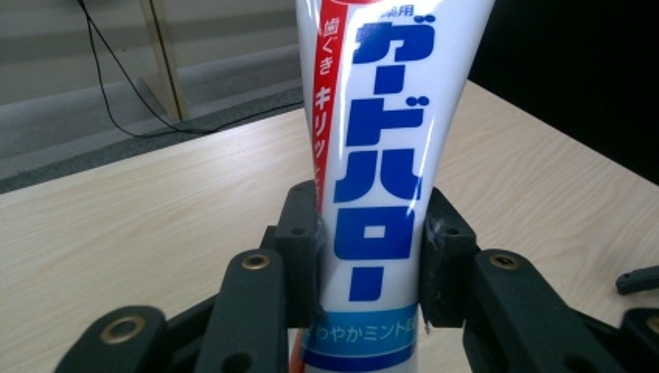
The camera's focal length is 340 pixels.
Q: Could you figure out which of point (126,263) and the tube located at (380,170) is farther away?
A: Point (126,263)
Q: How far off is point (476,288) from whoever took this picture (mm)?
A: 71 millimetres
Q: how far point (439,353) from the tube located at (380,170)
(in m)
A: 0.237 metres
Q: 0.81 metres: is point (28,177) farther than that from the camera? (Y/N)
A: Y
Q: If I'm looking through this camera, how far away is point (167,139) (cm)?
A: 142.4 centimetres
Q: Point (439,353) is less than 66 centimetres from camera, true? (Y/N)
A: Y
